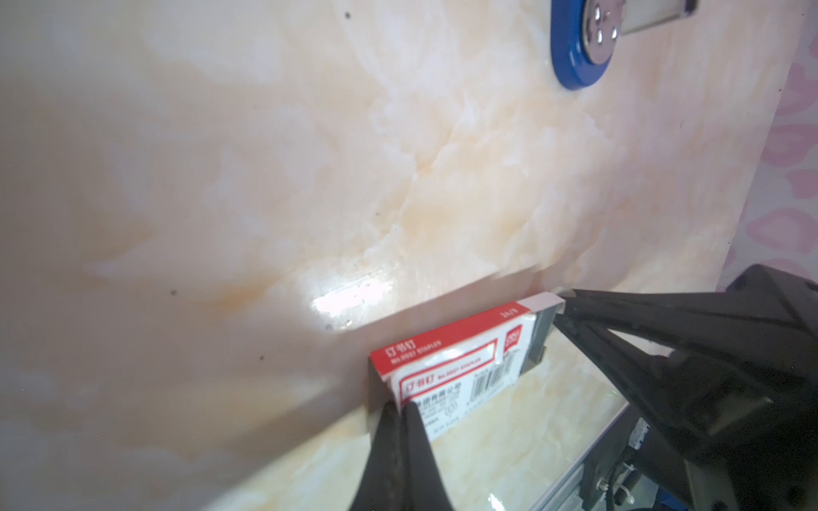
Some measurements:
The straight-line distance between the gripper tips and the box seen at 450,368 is 2.4 centimetres.
